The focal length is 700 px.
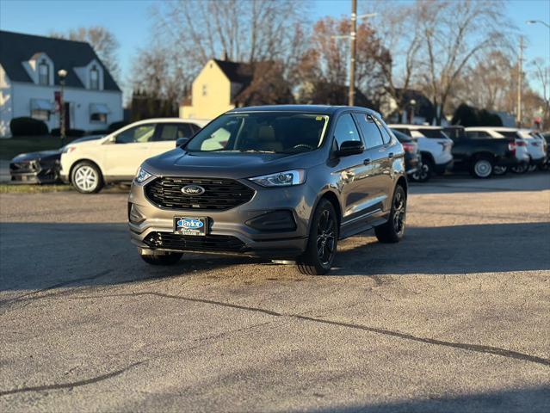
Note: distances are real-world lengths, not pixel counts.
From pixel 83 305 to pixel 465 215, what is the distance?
8340mm

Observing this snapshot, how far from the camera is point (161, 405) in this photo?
3.93 meters

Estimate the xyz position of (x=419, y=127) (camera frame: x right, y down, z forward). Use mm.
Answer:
(4696, -2557, 22703)

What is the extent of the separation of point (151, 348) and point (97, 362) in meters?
0.42

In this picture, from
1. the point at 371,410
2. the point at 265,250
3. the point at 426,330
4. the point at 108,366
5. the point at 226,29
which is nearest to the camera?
the point at 371,410

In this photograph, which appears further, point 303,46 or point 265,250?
point 303,46

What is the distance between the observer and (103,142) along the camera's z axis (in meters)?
16.2

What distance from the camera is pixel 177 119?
53.9 ft

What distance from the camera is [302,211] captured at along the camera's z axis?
6.79 m

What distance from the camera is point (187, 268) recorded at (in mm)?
7812

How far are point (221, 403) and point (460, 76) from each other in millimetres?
56499

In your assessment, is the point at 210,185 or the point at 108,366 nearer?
the point at 108,366

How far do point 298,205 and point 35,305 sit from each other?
2558 millimetres

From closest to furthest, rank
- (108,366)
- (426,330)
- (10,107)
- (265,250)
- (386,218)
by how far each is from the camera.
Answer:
(108,366), (426,330), (265,250), (386,218), (10,107)

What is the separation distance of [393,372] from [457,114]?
210 feet

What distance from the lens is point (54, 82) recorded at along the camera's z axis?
191 feet

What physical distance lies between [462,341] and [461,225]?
6.41m

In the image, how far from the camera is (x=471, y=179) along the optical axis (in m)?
23.8

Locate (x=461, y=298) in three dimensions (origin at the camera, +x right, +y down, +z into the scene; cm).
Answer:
(172, 85, 645)

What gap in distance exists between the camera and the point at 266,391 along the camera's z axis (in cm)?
415

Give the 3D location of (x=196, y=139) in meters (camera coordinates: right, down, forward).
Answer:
(-0.93, -0.79, 8.30)

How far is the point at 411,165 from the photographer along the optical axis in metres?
19.2

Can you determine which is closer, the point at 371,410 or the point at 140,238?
the point at 371,410
